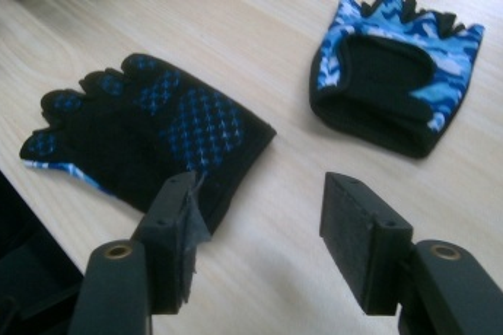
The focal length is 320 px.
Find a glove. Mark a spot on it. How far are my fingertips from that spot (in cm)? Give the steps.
Where the fingertips would meet: pixel (256, 193), depth ≈ 11.2 cm
Glove: pixel (394, 61), depth ≈ 18.3 cm
Forward = object depth - fingertip depth = 18.3 - 11.2 = 7.1 cm
Right of the fingertips ≈ 8.6 cm
Down from the fingertips ≈ -7.2 cm
Straight-line distance = √(forward² + right² + down²) = √(7.1² + 8.6² + (-7.2)²) = 13.3 cm
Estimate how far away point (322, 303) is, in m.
0.132
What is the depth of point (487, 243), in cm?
14.3
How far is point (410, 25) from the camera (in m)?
0.197
